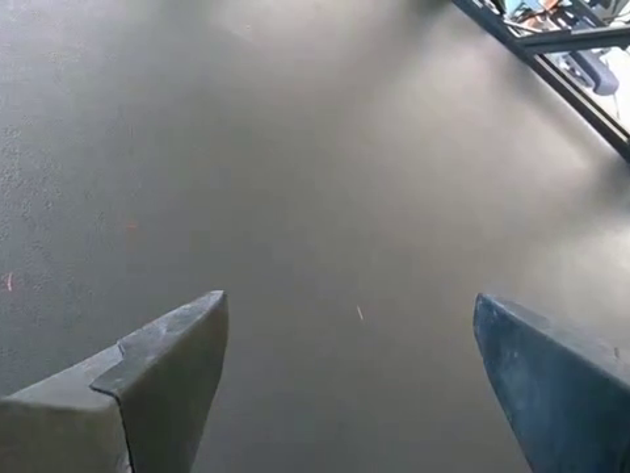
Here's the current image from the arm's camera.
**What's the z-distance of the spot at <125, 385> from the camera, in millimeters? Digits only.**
60

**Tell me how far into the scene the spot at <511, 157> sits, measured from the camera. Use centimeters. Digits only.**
36.6

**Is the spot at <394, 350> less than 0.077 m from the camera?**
Nope.

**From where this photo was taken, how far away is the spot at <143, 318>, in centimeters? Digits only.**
13.7

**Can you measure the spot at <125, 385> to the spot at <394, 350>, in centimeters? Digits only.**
14.2

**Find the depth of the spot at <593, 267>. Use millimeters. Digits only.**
334

